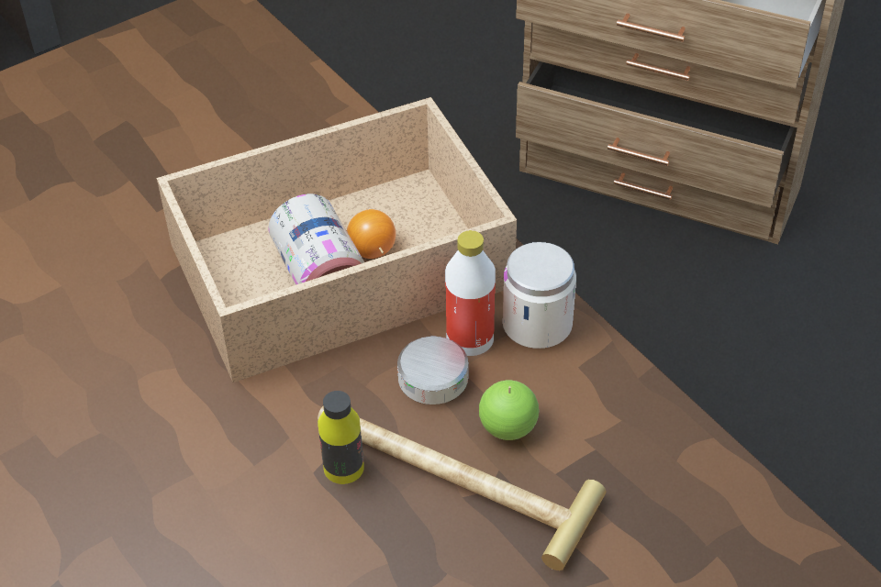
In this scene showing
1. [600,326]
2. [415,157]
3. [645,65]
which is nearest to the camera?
[600,326]

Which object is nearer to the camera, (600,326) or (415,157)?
(600,326)

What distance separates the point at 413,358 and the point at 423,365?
0.017 m

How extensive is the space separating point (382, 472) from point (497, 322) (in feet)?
0.880

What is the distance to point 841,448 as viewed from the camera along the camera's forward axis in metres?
2.601

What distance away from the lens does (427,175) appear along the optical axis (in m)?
1.940

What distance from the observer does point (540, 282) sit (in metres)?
1.654

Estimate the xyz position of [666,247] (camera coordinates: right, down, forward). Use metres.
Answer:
(0.480, -0.098, 2.965)

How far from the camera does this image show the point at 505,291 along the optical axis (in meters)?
1.690

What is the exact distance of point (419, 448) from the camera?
159.3 centimetres

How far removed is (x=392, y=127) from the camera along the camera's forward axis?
1.866 meters

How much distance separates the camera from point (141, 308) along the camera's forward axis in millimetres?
1781

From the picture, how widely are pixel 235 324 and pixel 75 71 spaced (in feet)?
2.260

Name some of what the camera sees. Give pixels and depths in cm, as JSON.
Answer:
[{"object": "bottle", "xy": [471, 295], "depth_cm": 164.0}, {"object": "can", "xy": [432, 370], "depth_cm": 165.9}]

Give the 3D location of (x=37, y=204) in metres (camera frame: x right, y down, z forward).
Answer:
(-0.553, -0.121, 1.914)

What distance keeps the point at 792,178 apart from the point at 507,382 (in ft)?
4.627

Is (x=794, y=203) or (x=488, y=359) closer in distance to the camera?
(x=488, y=359)

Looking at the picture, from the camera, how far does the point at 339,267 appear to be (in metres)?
1.707
